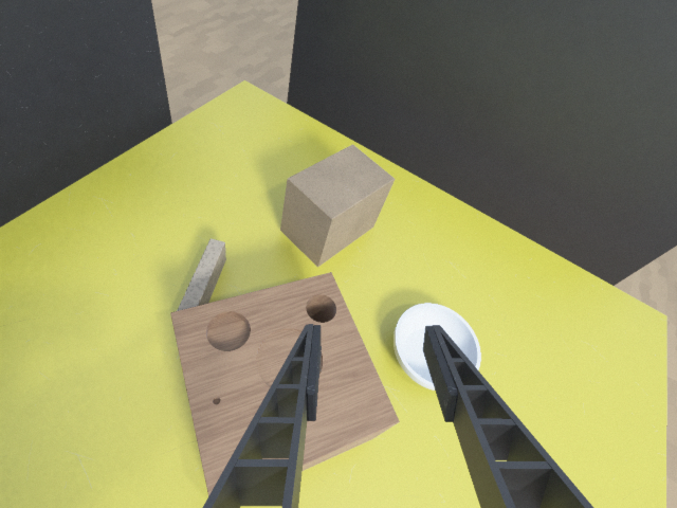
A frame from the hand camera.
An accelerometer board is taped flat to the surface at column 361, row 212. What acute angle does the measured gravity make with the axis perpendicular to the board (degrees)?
90

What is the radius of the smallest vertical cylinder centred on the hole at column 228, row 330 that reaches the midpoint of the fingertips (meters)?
0.095

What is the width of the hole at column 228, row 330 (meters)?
0.033

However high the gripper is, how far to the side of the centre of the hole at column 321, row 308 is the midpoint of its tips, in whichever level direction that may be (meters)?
0.102

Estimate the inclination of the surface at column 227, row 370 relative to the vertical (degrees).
90

